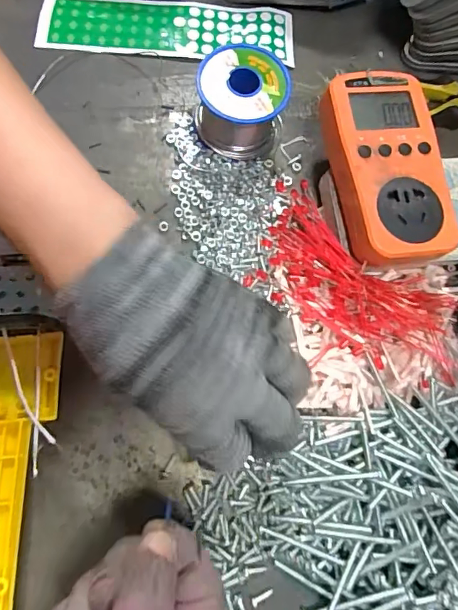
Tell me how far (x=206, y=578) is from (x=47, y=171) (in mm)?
207

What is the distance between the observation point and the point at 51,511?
1.039ft

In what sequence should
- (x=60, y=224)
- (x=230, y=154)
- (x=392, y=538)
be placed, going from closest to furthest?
(x=60, y=224), (x=392, y=538), (x=230, y=154)

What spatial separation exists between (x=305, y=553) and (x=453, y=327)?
164 mm

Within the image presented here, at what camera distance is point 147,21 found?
361 millimetres

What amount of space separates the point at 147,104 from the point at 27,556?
0.306 m

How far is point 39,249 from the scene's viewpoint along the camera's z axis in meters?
0.233

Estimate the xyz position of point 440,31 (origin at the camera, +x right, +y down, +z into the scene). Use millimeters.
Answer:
(174, -226, 339)

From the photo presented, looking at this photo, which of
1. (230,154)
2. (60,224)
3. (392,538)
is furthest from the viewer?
(230,154)

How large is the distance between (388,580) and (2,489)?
220 mm

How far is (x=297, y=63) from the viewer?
14.93 inches

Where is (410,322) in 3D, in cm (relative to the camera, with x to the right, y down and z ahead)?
(11.7, 0.3, 32.0)

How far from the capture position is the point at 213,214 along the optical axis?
13.45 inches

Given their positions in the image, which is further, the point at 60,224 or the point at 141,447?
the point at 141,447

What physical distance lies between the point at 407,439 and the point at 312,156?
20.4cm

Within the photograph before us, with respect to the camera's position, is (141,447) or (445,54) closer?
(141,447)

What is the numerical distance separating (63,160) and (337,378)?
0.212 metres

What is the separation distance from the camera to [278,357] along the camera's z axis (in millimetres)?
248

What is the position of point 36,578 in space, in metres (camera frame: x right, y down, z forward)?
(-0.107, 0.140, 0.313)

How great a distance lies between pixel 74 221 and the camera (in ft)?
0.773

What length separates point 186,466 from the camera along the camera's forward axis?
0.322 metres

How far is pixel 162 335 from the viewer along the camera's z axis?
9.20 inches
